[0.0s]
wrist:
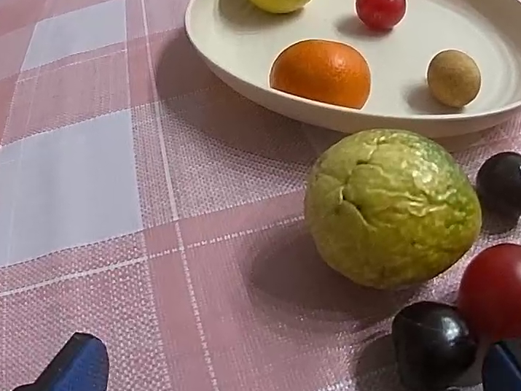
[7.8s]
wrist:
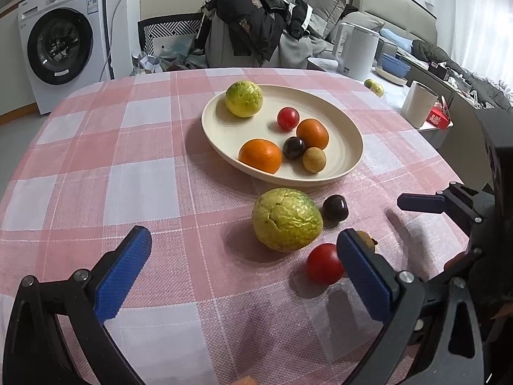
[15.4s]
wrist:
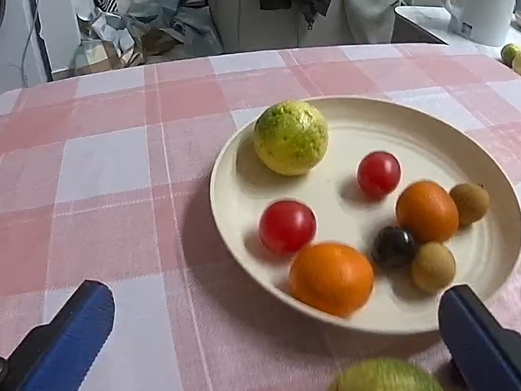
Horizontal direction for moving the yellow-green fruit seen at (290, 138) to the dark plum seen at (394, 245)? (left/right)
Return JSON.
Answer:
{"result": "right"}
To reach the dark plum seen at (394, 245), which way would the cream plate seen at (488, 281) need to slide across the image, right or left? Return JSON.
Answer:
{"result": "left"}
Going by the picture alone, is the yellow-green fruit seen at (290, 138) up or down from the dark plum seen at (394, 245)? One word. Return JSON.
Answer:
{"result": "up"}
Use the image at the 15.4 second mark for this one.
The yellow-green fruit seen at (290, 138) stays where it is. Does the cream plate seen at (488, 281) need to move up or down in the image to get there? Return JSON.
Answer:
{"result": "up"}
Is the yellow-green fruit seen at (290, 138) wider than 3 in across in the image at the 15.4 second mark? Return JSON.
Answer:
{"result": false}
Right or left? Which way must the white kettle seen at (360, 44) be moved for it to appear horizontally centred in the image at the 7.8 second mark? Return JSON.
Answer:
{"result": "left"}
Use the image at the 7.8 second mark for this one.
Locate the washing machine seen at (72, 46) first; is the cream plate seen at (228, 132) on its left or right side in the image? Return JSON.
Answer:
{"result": "right"}
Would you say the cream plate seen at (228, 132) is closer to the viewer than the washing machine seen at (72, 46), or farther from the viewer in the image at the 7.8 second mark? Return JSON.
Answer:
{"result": "closer"}
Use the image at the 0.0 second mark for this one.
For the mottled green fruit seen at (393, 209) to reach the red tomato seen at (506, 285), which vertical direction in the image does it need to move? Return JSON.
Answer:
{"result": "down"}
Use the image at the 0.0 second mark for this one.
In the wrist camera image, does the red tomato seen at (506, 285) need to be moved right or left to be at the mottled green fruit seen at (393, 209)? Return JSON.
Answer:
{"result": "left"}
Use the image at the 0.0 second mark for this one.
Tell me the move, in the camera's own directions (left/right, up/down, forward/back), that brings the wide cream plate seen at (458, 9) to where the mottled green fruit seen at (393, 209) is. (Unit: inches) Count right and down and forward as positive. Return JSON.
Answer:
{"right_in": -3.3, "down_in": 5.2, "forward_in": -5.8}
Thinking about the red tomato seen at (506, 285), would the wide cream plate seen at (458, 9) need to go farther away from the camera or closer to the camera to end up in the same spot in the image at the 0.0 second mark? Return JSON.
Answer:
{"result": "closer"}
